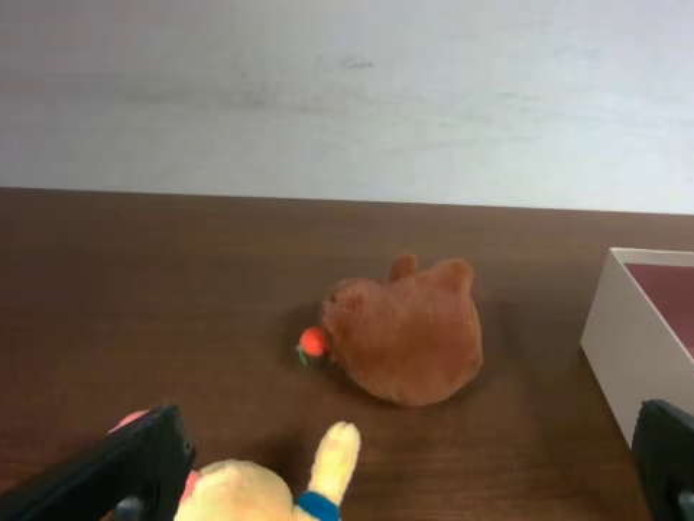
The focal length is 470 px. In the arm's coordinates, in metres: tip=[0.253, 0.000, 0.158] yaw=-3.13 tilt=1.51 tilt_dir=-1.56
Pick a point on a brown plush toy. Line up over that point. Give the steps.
Brown plush toy: pixel (401, 337)
Spot straight below the gripper: below the image
Gap right in the image ≈ -0.002 m
Gap up in the image ≈ 0.168 m
Image right, in the arm's axes = (cos(yaw), sin(yaw)) = (cos(-3.13), sin(-3.13)) = (-1.000, -0.012)
Image up, in the arm's axes = (-sin(yaw), cos(yaw)) = (0.012, -1.000)
Move = gap right × image right + gap up × image up = -0.002 × (-1.000, -0.012) + 0.168 × (0.012, -1.000) = (0.004, -0.168) m
Target = tip + move = (0.253, 0.000) + (0.004, -0.168) = (0.257, -0.168) m
Distance to move = √(0.004² + (-0.168)²) = 0.168 m
Lined up already (within 0.02 m)? 0.168 ≥ 0.02, so no
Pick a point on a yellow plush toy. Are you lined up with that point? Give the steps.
Yellow plush toy: pixel (239, 492)
Spot straight below the gripper: below the image
Gap right in the image ≈ -0.067 m
Gap up in the image ≈ 0.057 m
Image right, in the arm's axes = (cos(yaw), sin(yaw)) = (cos(-3.13), sin(-3.13)) = (-1.000, -0.012)
Image up, in the arm's axes = (-sin(yaw), cos(yaw)) = (0.012, -1.000)
Move = gap right × image right + gap up × image up = -0.067 × (-1.000, -0.012) + 0.057 × (0.012, -1.000) = (0.068, -0.056) m
Target = tip + move = (0.253, 0.000) + (0.068, -0.056) = (0.321, -0.056) m
Distance to move = √(0.068² + (-0.056)²) = 0.088 m
Lined up (within 0.02 m)? 0.088 ≥ 0.02, so no
